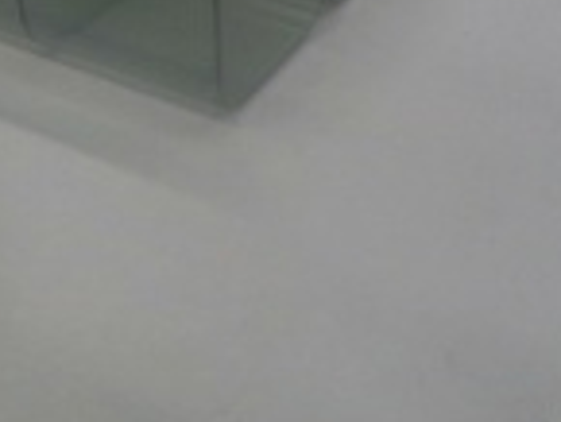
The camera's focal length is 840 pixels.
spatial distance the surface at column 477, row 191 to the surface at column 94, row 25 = 10 cm
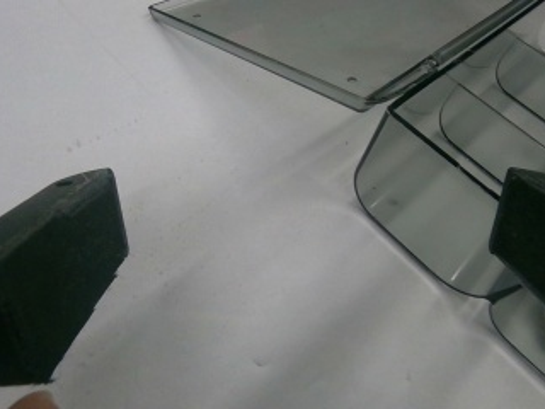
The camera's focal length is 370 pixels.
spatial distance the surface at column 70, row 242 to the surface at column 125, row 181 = 7 cm
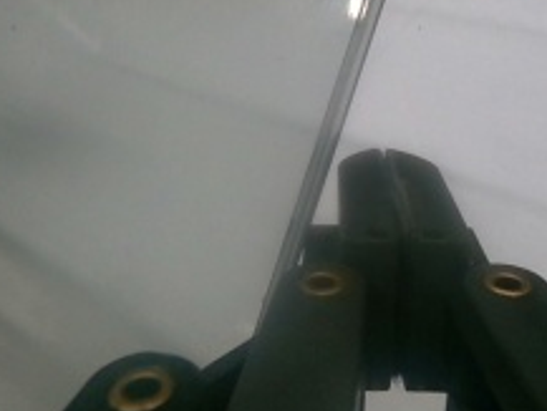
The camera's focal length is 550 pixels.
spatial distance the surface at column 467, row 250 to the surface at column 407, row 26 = 22 cm
